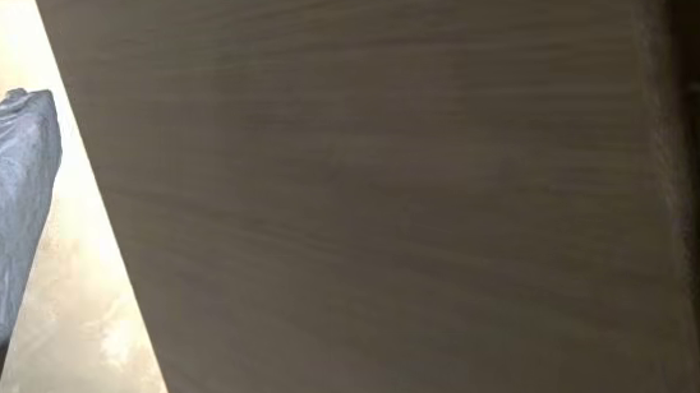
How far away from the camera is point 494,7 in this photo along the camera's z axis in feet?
0.39

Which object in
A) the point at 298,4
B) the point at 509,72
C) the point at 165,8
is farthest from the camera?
the point at 165,8

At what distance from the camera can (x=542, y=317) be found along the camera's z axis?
133mm

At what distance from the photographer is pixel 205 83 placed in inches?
7.91

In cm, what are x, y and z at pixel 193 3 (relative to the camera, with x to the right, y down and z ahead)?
(-3.7, -4.5, 19.1)

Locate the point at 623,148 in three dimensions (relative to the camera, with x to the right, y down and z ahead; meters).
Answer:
(0.036, -0.006, 0.111)

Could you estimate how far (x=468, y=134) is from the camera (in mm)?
133

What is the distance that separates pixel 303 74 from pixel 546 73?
6.1 cm

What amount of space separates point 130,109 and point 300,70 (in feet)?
0.33

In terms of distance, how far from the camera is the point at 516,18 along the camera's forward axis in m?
0.12

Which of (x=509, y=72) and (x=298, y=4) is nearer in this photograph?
(x=509, y=72)

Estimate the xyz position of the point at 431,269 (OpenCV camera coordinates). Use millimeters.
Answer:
(15, 13, 152)

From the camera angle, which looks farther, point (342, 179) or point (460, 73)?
point (342, 179)

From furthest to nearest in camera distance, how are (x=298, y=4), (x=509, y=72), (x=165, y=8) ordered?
(x=165, y=8)
(x=298, y=4)
(x=509, y=72)

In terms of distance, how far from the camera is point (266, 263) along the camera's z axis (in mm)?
206

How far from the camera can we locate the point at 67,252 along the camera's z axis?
522 millimetres

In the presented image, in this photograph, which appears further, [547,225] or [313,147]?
[313,147]

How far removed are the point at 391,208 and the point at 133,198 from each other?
0.15m

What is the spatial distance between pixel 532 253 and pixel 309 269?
0.235 feet

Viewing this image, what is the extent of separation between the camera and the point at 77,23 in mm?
258

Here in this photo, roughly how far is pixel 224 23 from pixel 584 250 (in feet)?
0.33

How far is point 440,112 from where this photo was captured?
136 millimetres

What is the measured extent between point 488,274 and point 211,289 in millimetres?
123
